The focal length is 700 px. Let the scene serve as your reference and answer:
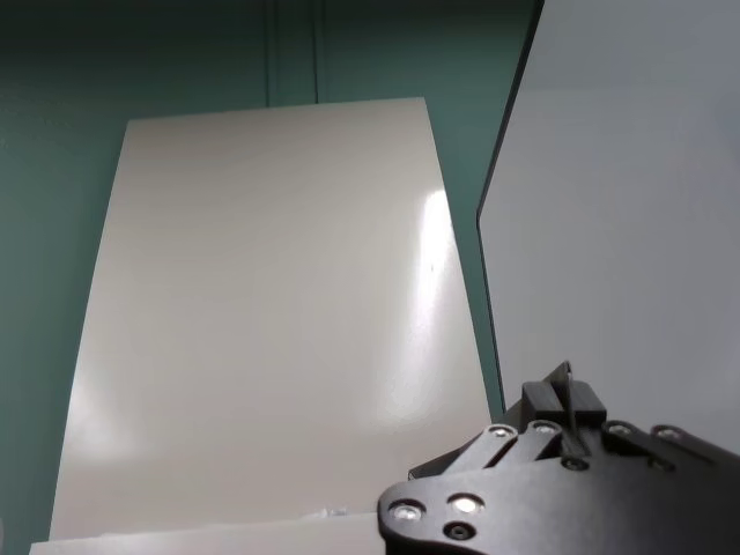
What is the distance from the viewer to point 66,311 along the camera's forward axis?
5.434ft

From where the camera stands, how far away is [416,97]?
1.881 meters

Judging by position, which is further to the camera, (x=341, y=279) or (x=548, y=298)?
(x=341, y=279)

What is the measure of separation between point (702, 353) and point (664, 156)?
0.111 metres

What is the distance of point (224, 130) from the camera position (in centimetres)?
182.1

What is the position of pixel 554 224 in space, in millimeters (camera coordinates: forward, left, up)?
(613, -152, 54)

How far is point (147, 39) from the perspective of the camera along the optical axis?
2.013 meters

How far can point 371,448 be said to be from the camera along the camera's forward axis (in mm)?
1304

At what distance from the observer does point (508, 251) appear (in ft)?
2.670

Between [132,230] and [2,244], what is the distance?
1.241 feet

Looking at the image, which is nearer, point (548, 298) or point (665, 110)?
point (665, 110)

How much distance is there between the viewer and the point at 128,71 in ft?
6.465

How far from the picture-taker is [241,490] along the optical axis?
1.266 metres

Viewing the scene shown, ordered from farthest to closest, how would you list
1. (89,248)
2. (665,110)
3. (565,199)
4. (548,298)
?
(89,248) → (548,298) → (565,199) → (665,110)

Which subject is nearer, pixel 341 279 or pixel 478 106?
pixel 341 279

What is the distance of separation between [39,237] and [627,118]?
1.648 meters

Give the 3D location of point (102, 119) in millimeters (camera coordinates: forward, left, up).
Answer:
(1904, 750, 452)

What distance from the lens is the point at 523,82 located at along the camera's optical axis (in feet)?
2.259

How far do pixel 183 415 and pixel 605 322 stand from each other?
3.382 ft

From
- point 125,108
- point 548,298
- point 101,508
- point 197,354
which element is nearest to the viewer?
point 548,298

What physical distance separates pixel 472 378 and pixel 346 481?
31.7cm

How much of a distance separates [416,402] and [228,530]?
424 mm

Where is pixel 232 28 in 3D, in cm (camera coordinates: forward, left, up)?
(200.5, 41.9, 73.6)
